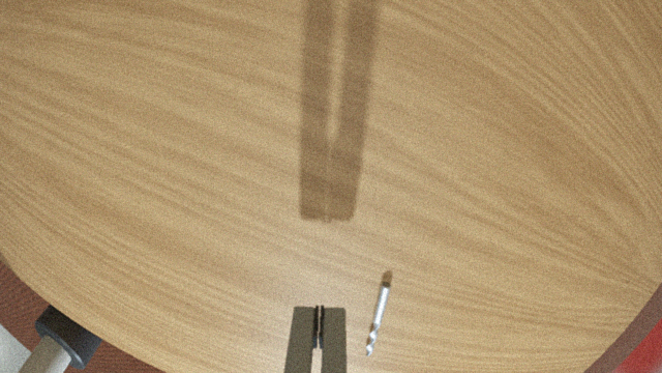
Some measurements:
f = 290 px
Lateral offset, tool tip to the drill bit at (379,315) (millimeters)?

35 mm to the right.

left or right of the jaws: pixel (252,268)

Left.

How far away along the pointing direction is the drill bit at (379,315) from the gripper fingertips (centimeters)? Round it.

2 cm.

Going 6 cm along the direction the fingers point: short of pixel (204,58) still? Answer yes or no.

No.

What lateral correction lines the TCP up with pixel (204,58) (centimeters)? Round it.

5 cm to the left.

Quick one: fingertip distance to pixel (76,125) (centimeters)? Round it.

18 cm.

